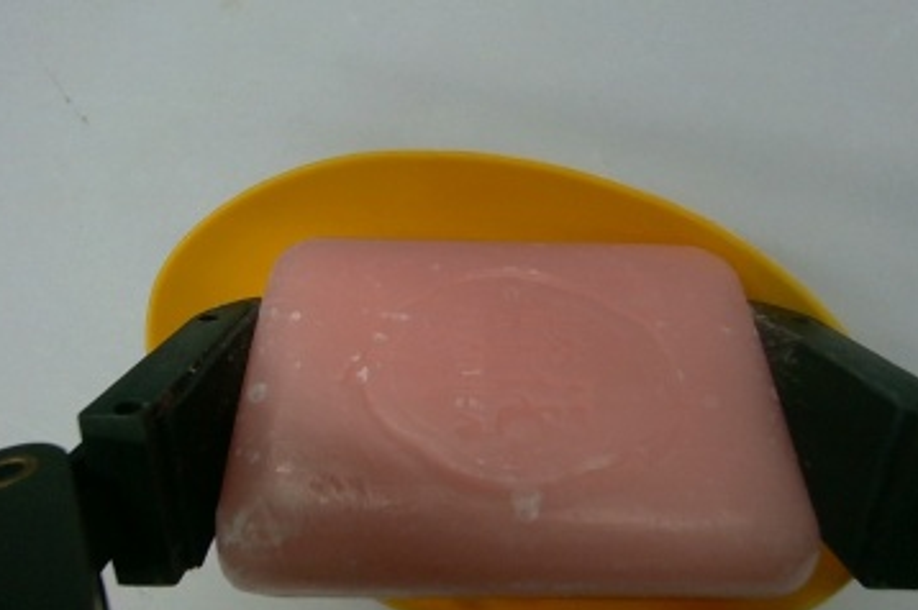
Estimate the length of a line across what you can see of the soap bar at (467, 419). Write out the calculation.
Physical size ≈ 7.3 cm
Opposite edges: (237, 419), (783, 419)
Apparent size = 783 - 237 = 546 px
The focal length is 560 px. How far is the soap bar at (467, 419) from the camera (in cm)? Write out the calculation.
Distance = focal length · physical size / apparent size = 560 · 7.3 / 546 = 7.5 cm
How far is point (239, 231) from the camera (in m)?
0.116
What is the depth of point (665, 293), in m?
0.081
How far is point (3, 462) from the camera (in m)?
0.062
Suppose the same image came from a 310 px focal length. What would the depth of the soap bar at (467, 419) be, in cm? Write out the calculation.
Distance = focal length · physical size / apparent size = 310 · 7.3 / 546 = 4.1 cm
